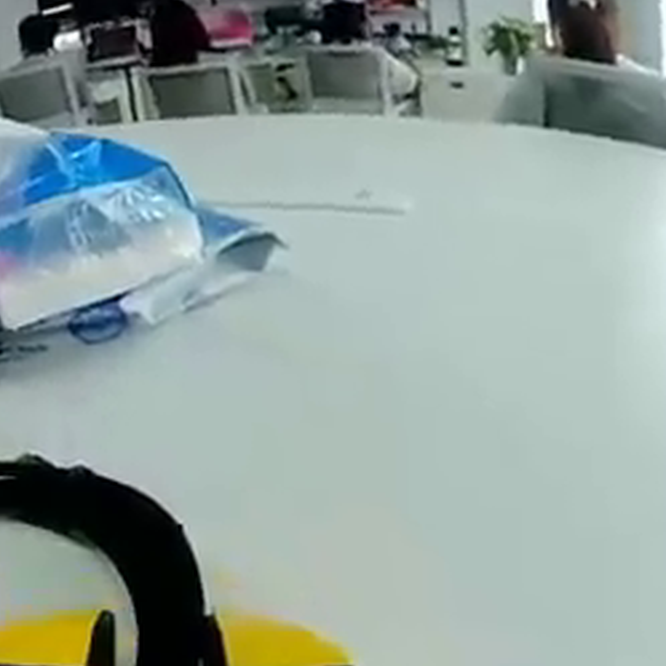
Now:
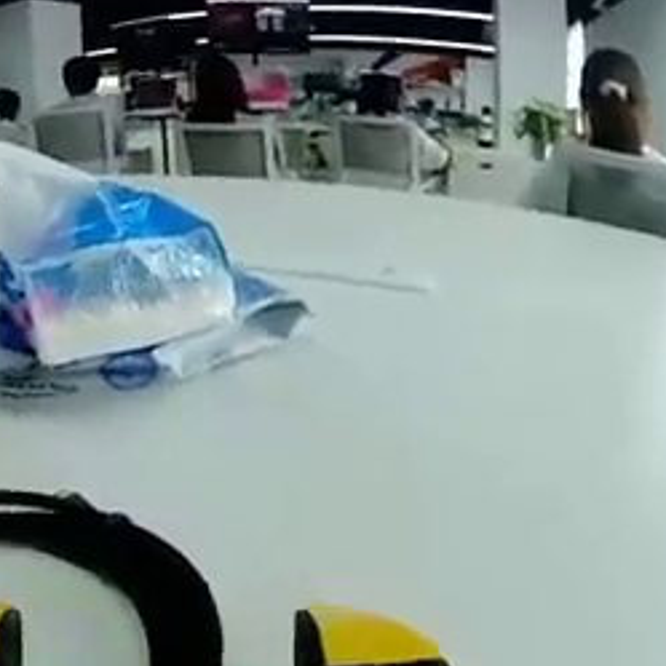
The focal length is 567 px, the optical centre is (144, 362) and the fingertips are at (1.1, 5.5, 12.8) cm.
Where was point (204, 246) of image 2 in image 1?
[163, 186]
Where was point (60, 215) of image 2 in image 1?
[10, 172]
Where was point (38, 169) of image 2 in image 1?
out of view
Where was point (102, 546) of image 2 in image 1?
[72, 505]
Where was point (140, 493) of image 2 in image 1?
[106, 444]
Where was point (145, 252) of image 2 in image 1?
[100, 199]
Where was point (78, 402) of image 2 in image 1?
[48, 361]
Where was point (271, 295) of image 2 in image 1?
[241, 229]
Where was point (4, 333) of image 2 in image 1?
out of view
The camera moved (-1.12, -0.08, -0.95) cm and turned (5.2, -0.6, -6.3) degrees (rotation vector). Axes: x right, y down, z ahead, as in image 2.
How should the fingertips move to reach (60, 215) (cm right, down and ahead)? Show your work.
Match in image 1: (10, 172)
Lens distortion: too large to triangulate
Estimated depth ≈ 27.6 cm
Right of the camera ≈ -4.2 cm
Down from the camera ≈ -7.4 cm
From the fingertips = (right, down, depth) - fingertips = (-4.2, -7.4, 27.6) - (1.1, 5.5, 12.8) = (-5.3, -12.9, 14.8) cm
Between the fingers? no
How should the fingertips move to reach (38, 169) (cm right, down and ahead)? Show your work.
Match in image 1: out of view, so can't triangulate
Estimated depth ≈ 30.5 cm
Right of the camera ≈ -6.0 cm
Down from the camera ≈ -11.0 cm
From the fingertips = (right, down, depth) - fingertips = (-6.0, -11.0, 30.5) - (1.1, 5.5, 12.8) = (-7.1, -16.5, 17.7) cm
Between the fingers? no
